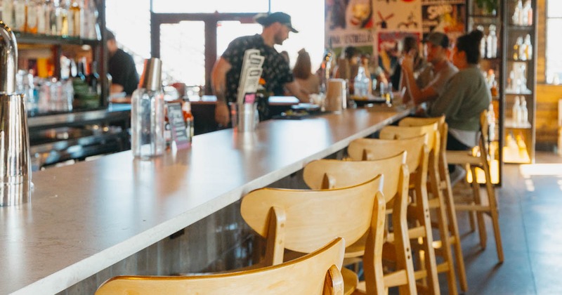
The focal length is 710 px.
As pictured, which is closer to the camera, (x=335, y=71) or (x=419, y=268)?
(x=419, y=268)

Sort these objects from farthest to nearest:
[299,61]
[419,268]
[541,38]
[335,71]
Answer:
[541,38] → [299,61] → [335,71] → [419,268]

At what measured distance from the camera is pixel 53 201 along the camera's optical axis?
1.60m

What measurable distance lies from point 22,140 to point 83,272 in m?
0.56

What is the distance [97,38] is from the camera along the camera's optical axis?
5184mm

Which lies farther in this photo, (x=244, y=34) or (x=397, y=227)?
(x=244, y=34)

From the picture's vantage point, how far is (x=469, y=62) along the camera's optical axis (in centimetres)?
556

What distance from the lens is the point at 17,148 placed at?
156cm

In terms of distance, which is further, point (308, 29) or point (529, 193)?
point (308, 29)

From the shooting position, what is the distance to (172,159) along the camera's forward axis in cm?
239

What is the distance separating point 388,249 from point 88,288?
5.99 ft

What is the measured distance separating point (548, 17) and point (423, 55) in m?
3.31

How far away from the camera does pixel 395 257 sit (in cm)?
326

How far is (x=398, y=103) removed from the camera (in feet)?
18.3

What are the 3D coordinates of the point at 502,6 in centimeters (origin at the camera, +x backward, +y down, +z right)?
(-719, -143, 225)

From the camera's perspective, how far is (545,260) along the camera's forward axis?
4449mm

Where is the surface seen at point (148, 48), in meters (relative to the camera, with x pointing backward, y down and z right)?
(-10.02, -1.41, -1.87)

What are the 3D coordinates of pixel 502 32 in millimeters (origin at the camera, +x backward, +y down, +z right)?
(-7125, -1156, 2231)

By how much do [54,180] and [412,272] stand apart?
59.0 inches

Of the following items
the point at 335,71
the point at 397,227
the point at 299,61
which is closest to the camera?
the point at 397,227

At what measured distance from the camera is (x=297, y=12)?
959 cm

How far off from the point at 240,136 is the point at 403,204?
0.93 meters

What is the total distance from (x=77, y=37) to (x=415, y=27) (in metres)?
4.66
